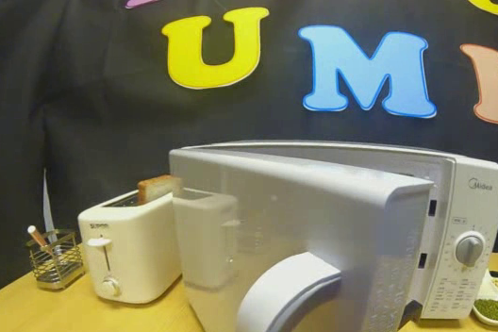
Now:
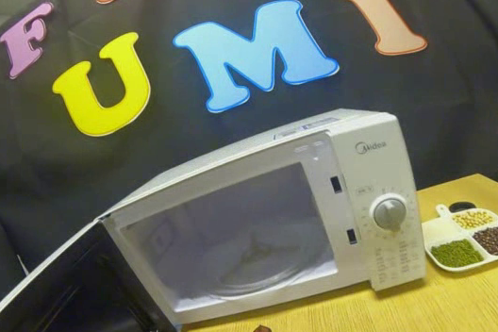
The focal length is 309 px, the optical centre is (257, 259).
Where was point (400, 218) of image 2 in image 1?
[476, 257]
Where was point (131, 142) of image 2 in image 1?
[212, 105]
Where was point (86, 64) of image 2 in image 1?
[206, 19]
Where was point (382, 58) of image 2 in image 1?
[475, 120]
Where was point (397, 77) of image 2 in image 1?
[481, 142]
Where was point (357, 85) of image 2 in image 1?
[444, 135]
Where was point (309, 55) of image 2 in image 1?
[415, 92]
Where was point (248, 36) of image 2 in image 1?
[368, 54]
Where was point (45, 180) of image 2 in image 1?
[109, 111]
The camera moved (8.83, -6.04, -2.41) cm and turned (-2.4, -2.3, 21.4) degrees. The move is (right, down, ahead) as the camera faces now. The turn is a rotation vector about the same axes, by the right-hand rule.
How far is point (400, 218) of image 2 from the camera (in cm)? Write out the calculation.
Match in image 1: (476, 257)
Lens distortion: too large to triangulate
Depth by eye ≈ 31.0 cm
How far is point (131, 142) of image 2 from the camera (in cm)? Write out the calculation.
Match in image 1: (212, 105)
Lens distortion: too large to triangulate
Depth by eye ≈ 72.4 cm
